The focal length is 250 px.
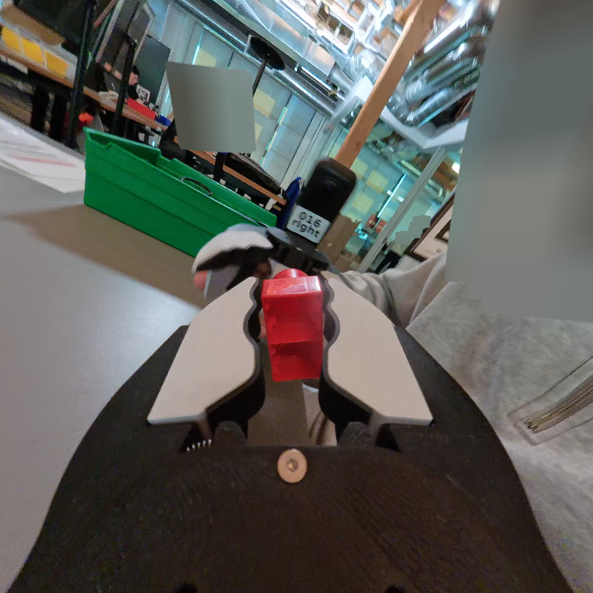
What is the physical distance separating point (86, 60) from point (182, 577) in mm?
1291

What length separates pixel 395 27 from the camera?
9.609 ft

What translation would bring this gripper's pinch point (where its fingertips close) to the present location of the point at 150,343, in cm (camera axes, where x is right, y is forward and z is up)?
(-12.8, 7.6, -5.1)

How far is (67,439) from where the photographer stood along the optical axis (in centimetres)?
13.7

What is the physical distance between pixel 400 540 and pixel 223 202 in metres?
0.604

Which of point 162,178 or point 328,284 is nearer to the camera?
point 328,284

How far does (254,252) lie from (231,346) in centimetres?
12.7

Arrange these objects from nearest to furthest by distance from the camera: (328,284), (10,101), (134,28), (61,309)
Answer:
(328,284) → (61,309) → (134,28) → (10,101)

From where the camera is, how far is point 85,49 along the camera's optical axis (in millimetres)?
783

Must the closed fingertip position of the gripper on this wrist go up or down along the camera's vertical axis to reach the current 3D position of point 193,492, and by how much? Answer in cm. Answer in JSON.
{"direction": "down", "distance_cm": 4.6}

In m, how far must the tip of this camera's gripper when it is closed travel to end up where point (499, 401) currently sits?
0.203

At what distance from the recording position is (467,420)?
0.062 meters

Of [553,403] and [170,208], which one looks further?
[170,208]

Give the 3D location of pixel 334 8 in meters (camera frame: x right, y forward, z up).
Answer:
(0.500, 3.263, 3.782)

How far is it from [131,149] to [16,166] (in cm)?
15.4

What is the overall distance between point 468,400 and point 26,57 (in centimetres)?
308.7

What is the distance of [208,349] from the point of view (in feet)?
0.269

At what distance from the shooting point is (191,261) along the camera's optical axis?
15.72 inches

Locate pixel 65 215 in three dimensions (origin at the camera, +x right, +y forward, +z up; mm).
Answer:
(-300, 323, 106)

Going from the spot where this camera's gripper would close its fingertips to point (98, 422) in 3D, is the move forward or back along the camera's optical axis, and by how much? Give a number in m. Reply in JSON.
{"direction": "back", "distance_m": 0.083}

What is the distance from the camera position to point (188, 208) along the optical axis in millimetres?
373

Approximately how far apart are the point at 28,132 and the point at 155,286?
54.2 cm

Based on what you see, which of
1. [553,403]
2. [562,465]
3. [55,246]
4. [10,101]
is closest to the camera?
[562,465]

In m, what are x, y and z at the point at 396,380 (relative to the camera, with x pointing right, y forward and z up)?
(0.029, 0.072, -0.024)

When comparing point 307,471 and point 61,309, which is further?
point 61,309

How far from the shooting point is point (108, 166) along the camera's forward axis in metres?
0.347

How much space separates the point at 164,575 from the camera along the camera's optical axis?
0.038m
